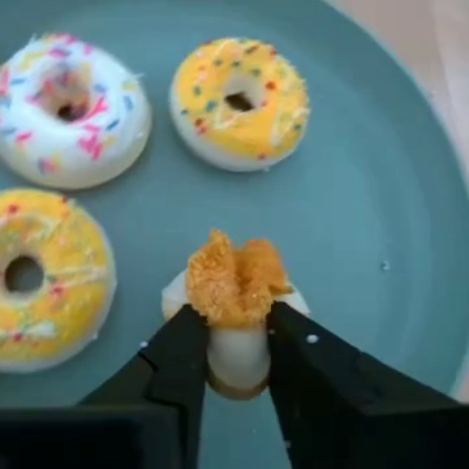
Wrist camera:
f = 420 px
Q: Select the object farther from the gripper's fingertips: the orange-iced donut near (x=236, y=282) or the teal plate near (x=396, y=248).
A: The teal plate.
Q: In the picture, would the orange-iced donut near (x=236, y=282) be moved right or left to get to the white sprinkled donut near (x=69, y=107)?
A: Left.
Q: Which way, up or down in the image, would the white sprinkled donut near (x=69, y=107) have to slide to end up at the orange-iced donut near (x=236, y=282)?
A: Down.
